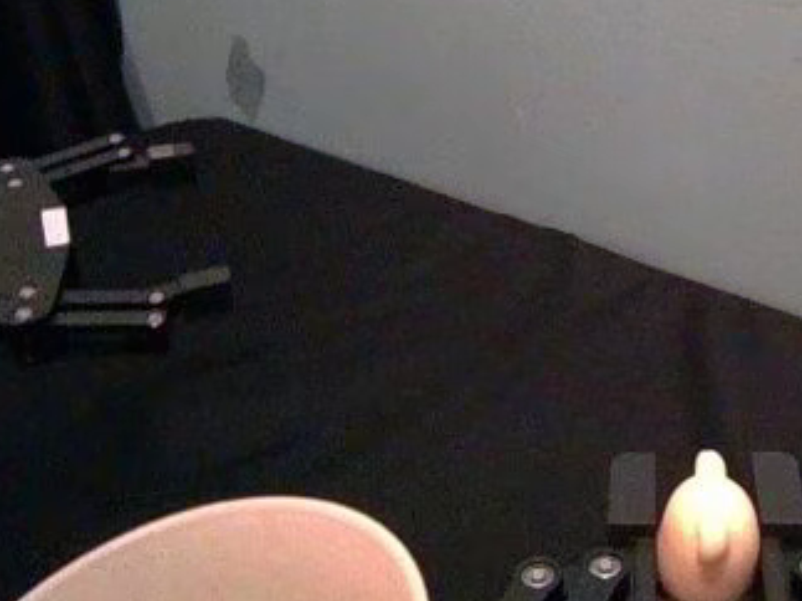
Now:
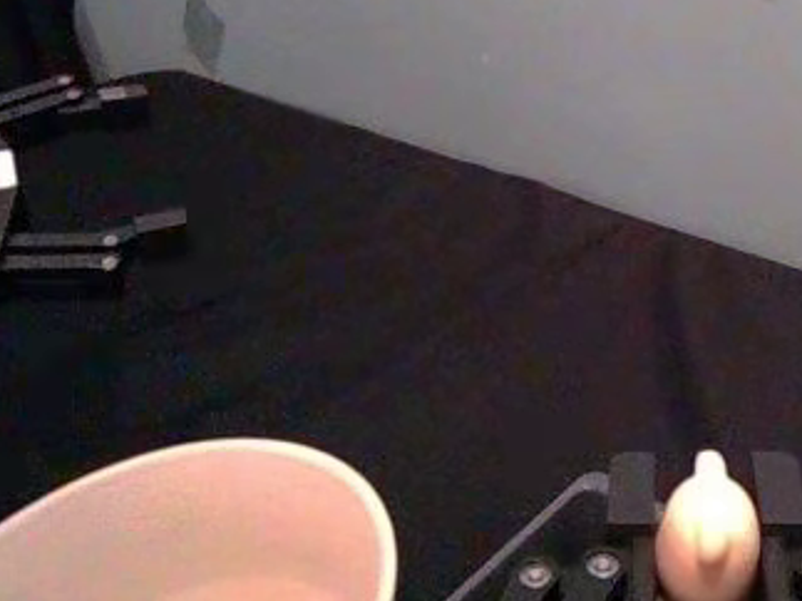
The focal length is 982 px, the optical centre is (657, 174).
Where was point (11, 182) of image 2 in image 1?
[64, 239]
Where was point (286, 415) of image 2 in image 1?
[322, 473]
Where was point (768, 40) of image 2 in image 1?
[799, 101]
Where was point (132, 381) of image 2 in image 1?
[172, 431]
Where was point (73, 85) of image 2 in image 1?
[123, 143]
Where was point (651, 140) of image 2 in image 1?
[683, 196]
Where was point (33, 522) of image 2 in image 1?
[78, 579]
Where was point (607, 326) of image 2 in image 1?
[637, 383]
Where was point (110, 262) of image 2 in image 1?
[156, 318]
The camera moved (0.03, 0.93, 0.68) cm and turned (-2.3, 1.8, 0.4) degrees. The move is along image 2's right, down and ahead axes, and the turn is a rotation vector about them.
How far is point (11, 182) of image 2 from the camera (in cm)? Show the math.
In image 1: (64, 239)
Lens distortion: too large to triangulate
Estimated depth ≈ 35.0 cm
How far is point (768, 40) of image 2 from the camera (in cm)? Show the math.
In image 1: (799, 101)
Lens distortion: small
Corrected for the turn = (799, 101) rotated by (2.3, -1.8, -0.4) degrees = (767, 61)
Parallax in y = 61 − 40 = 21 px
Pixels from centre = 61 − 174 = -113 px
Depth = (focal length × move down − pixels from centre × move ahead) ÷ parallax = (982 × 0.93 − (-113) × 0.68) ÷ 21 = (913.26 − (-76.84)) ÷ 21 = 990.1 ÷ 21 = 47.1 cm
